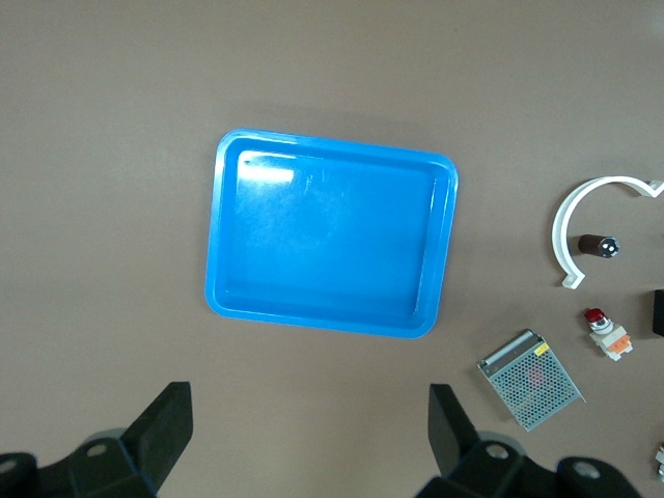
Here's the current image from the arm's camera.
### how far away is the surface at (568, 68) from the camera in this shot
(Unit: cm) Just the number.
56.8

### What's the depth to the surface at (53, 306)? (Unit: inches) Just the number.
23.4

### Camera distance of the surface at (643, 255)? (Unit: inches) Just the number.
24.0

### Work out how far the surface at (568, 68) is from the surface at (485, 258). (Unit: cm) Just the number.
29.4

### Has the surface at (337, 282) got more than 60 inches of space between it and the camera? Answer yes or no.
no

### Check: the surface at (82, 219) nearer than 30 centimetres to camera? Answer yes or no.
no

